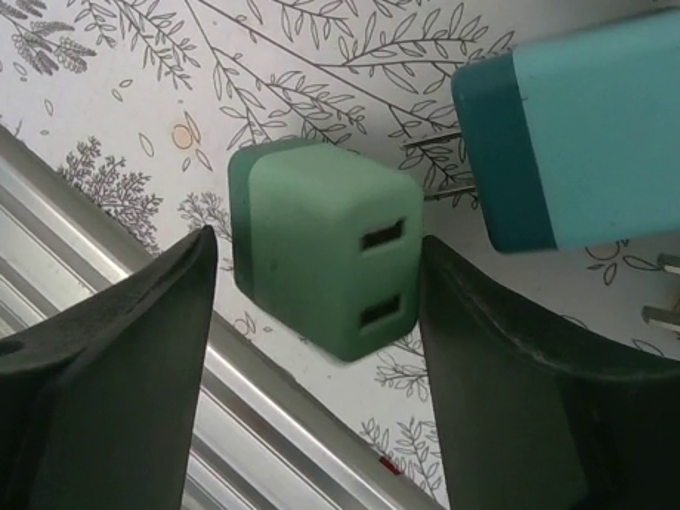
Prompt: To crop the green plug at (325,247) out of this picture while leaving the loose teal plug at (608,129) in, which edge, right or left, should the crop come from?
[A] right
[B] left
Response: B

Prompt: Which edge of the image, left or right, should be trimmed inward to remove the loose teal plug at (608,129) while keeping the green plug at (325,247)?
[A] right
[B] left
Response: A

